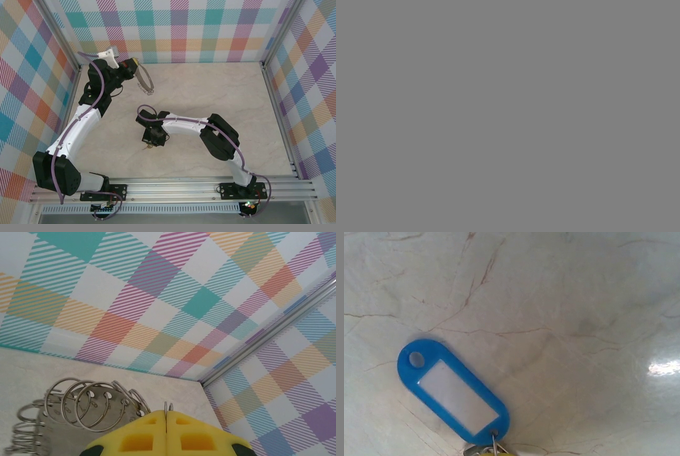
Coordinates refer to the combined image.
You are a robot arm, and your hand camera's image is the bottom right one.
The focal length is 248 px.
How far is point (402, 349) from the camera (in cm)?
9.0
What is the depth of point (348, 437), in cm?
12.6
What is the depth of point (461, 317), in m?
0.078
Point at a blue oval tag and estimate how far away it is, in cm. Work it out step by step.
Location: (454, 392)
Opposite edges: (405, 347), (500, 438)
Size in the image = sqrt((500 - 405)^2 + (438 - 347)^2) = 132 px
Physical size: about 4.9 cm
Distance = focal length * physical size / size in the image = 248 * 4.9 / 132 = 9.2 cm
